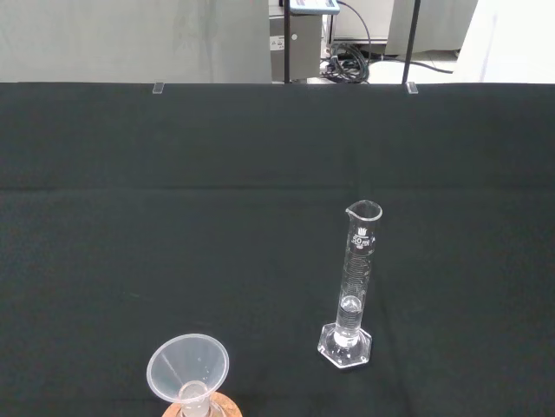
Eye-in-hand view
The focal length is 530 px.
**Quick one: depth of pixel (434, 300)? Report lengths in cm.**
64.5 centimetres

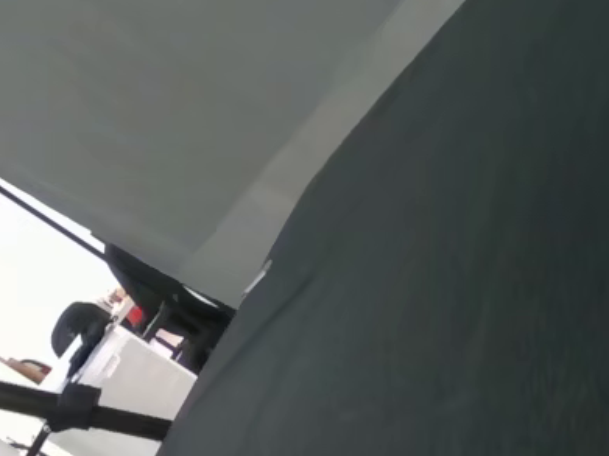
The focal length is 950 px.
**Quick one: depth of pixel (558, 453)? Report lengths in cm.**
21.3 centimetres

